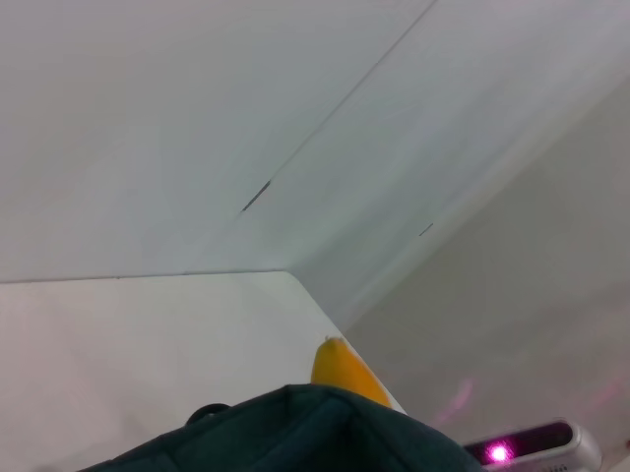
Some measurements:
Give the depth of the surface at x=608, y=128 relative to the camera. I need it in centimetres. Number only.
140.0

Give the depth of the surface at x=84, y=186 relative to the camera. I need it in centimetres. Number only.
42.9

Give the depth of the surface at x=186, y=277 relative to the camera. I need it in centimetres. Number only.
67.6

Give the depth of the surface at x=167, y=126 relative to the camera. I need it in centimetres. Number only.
43.1

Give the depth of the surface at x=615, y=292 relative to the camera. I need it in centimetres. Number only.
140.5

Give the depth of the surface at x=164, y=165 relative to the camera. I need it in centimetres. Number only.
46.9

